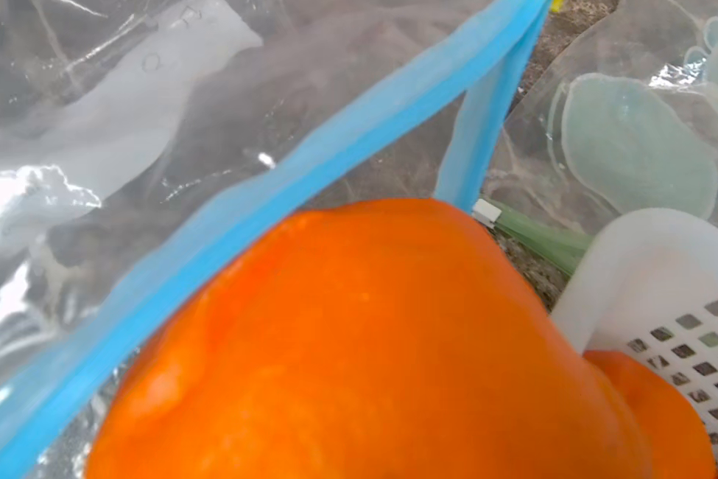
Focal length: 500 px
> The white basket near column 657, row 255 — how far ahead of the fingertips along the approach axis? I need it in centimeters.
9.5
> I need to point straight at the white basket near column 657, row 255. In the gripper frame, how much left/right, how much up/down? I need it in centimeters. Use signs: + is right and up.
(11.1, -2.6)
